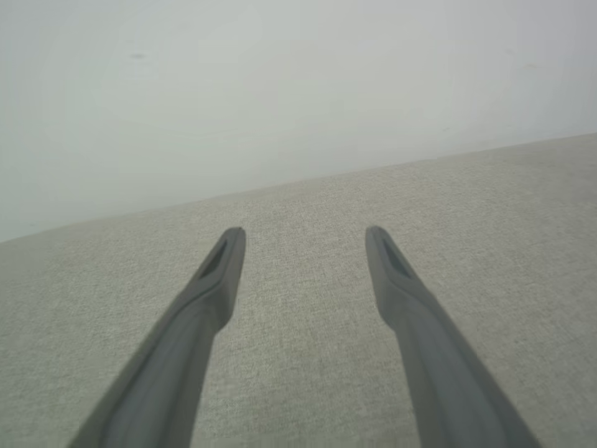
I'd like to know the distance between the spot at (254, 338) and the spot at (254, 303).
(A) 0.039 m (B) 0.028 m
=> B
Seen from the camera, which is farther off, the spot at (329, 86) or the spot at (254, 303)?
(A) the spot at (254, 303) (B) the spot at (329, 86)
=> B
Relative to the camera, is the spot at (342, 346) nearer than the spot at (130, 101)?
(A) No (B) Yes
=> B
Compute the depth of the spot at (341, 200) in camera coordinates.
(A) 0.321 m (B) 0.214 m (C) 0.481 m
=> A
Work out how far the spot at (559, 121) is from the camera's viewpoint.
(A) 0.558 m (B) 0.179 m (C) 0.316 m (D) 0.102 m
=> A
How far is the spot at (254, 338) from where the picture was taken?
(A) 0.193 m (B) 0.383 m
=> A
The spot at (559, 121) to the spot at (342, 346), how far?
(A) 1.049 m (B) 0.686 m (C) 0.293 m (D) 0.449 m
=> B
